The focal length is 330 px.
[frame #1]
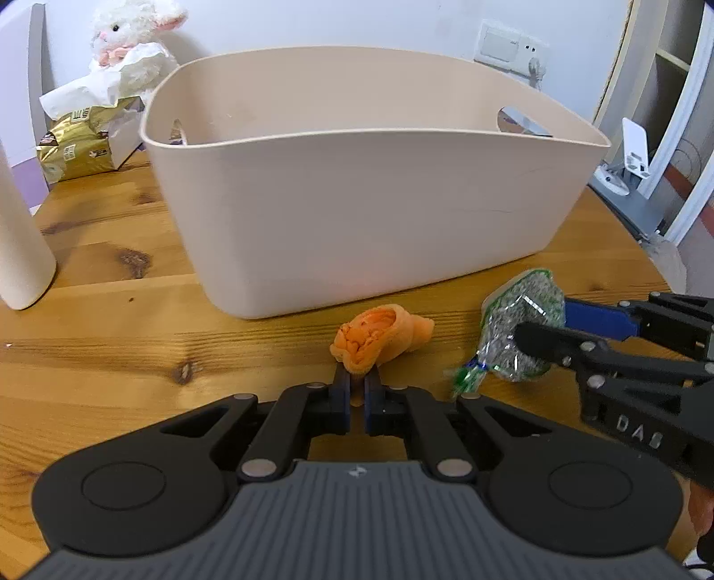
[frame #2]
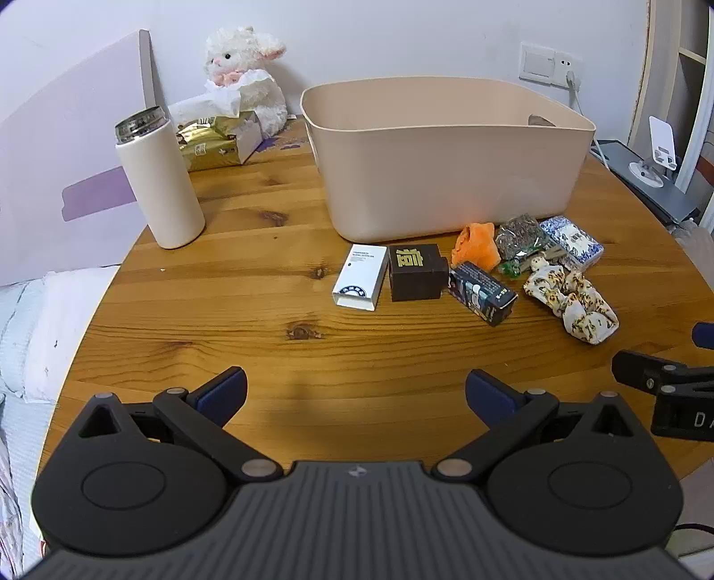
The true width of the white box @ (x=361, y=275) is 35 mm.
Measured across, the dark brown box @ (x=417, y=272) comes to 45 mm.
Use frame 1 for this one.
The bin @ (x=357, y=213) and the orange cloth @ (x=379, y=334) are 54 mm apart.
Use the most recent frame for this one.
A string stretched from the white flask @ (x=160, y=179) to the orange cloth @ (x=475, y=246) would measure 305 mm.
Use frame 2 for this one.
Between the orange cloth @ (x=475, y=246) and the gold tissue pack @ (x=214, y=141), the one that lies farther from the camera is the gold tissue pack.
